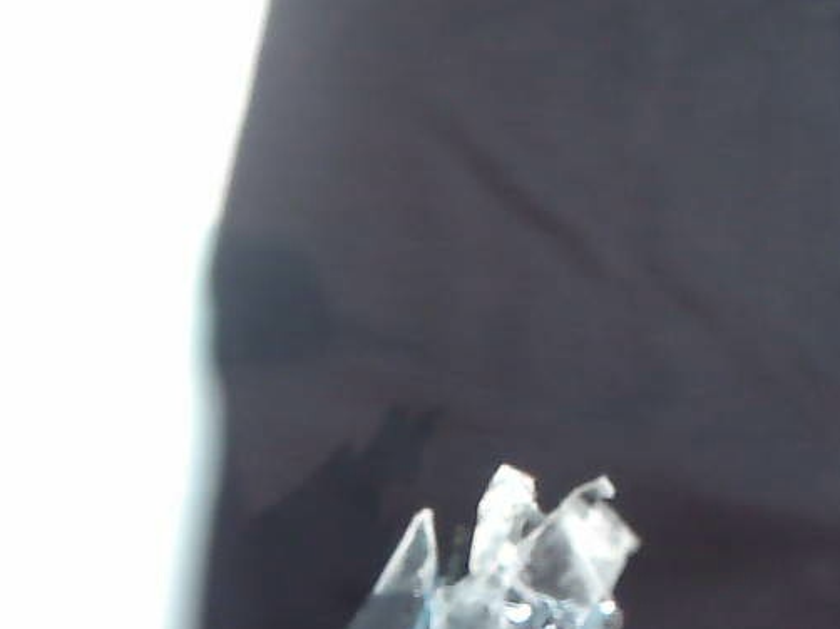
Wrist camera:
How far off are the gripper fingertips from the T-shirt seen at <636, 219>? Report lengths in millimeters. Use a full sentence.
The T-shirt seen at <636, 219> sits 152 mm from the gripper's fingertips.

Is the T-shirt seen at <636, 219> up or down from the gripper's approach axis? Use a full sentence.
In the end effector's frame, pointing straight at the T-shirt seen at <636, 219> requires the gripper to move down.

